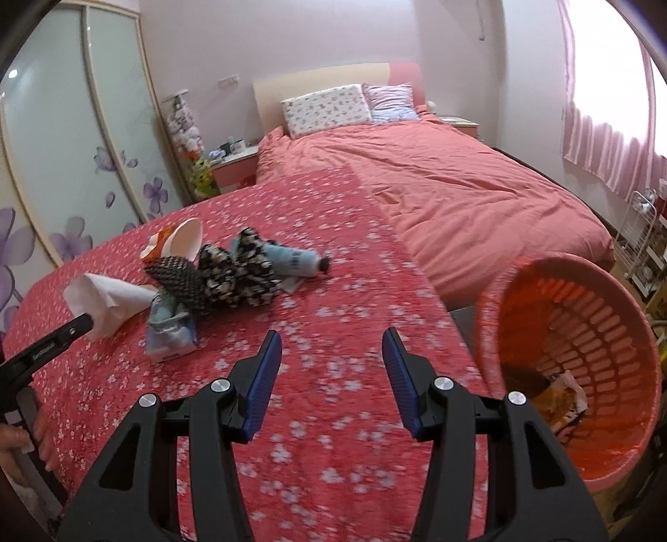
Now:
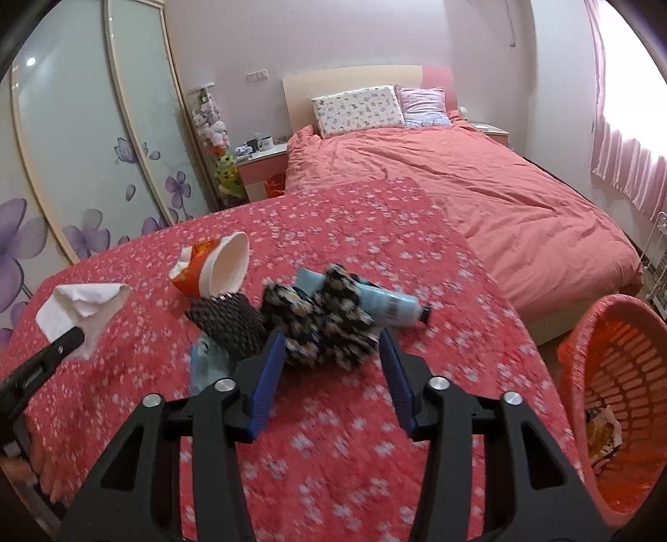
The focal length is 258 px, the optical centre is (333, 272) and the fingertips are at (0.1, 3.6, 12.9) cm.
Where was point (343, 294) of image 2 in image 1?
[250, 247]
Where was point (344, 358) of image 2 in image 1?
[253, 297]
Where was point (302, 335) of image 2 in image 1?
[220, 278]
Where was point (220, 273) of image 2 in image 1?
[177, 250]
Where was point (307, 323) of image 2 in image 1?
[225, 269]
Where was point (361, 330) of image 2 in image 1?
[263, 273]
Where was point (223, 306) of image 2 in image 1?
[170, 265]
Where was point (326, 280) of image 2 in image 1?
[240, 239]
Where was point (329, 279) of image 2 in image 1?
[241, 237]
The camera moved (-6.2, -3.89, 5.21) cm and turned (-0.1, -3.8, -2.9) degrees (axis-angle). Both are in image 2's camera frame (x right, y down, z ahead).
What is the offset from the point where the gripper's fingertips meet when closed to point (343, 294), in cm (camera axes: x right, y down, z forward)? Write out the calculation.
Same point in image 1: (250, 247)
Lens distortion: small
Corrected for the turn = (250, 247) rotated by (0.1, 3.8, 2.9) degrees = (270, 243)
Shift in x = 270 - 343 = -73 px
Pixels from centre = 270 - 333 = -63 px
Depth = (focal length * move right - pixels from centre * move ahead) / shift = (258 * (-6.2) - (-63) * 5.21) / (-73) = (-1599.6 - (-328.23)) / (-73) = -1271.37 / (-73) = 17.4 cm
Right of the camera = (x - centre x) * depth / focal length = (343 - 333) * 17.4 / 258 = 0.7 cm
Down from the camera = (y - centre y) * depth / focal length = (294 - 272) * 17.4 / 258 = 1.5 cm
From the fingertips = (right, down, depth) - fingertips = (0.7, 1.5, 17.4) - (0.1, 3.6, 12.9) = (0.6, -2.1, 4.5) cm
Between the fingers? no
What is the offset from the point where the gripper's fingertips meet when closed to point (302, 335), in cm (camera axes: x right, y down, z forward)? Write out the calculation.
Same point in image 1: (220, 278)
Lens distortion: small
Corrected for the turn = (220, 278) rotated by (0.1, 3.8, 2.9) degrees = (240, 272)
Shift in y = 272 - 335 = -63 px
Pixels from centre = 272 - 272 = 0 px
Depth = (focal length * move down - pixels from centre * move ahead) / shift = (258 * (-3.89) - 0 * 5.21) / (-63) = (-1003.62 - 0) / (-63) = -1003.62 / (-63) = 15.9 cm
Right of the camera = (x - centre x) * depth / focal length = (302 - 333) * 15.9 / 258 = -1.9 cm
Down from the camera = (y - centre y) * depth / focal length = (335 - 272) * 15.9 / 258 = 3.9 cm
From the fingertips = (right, down, depth) - fingertips = (-1.9, 3.9, 15.9) - (0.1, 3.6, 12.9) = (-2.0, 0.3, 3.0) cm
Between the fingers? no
